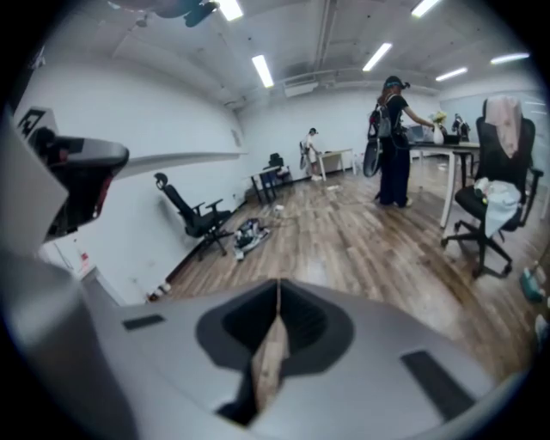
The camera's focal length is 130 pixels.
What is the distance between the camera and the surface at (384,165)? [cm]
Looks like 124.9 cm.
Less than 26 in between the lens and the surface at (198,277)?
No.
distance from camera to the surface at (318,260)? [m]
1.040 m from the camera.
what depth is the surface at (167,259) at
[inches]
The camera is 51.0 in from the surface at (167,259).
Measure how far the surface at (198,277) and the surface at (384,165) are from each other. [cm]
Around 256.1 cm.
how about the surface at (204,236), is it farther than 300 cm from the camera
No.
